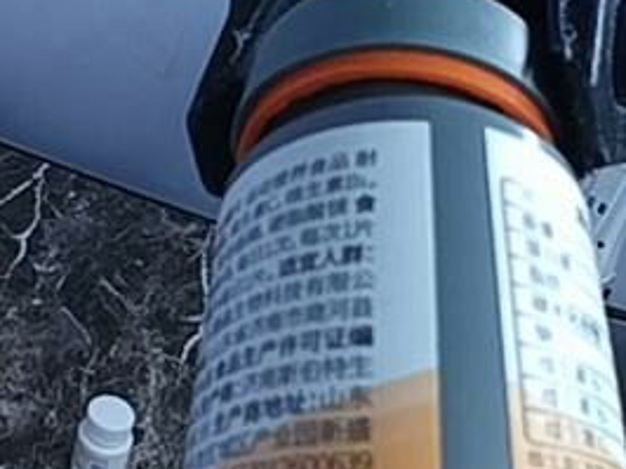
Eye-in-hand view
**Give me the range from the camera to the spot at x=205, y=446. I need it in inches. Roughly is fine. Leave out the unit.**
3

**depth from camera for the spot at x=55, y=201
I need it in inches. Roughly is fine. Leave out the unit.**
28

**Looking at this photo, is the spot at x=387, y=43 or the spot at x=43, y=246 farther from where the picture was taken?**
spot at x=43, y=246

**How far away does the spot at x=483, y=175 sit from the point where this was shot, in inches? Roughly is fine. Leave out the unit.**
4

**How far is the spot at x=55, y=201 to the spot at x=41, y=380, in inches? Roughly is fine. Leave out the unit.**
9

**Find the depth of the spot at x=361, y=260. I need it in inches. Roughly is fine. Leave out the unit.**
3

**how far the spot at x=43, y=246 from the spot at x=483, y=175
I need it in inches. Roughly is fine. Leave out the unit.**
24

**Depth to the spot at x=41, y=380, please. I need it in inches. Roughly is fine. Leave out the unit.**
21

